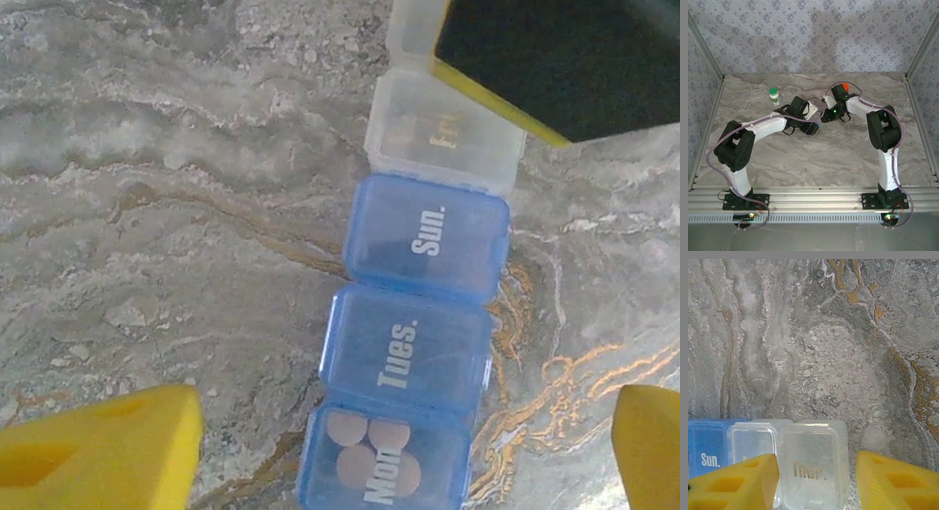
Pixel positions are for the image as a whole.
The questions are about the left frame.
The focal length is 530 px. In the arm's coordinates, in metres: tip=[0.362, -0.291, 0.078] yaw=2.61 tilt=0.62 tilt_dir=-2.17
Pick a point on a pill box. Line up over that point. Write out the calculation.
Pill box: at (426, 237)
Spot straight below the gripper: (400, 387)
Error right in the image: about 0.007 m
Error up in the image: about 0.035 m
Image right, in the arm's axes = (cos(yaw), sin(yaw)) = (cos(2.61), sin(2.61)) = (-0.862, 0.507)
Image up, in the arm's axes = (-sin(yaw), cos(yaw)) = (-0.507, -0.862)
Move = error right * image right + error up * image up = 0.007 * (-0.862, 0.507) + 0.035 * (-0.507, -0.862) = (-0.024, -0.027) m
Goal = tip + move = (0.362, -0.291) + (-0.024, -0.027) = (0.338, -0.318) m
Distance to move = sqrt((-0.024)^2 + (-0.027)^2) = 0.036 m
Already lined up (within 0.02 m)? 0.036 >= 0.02, so no
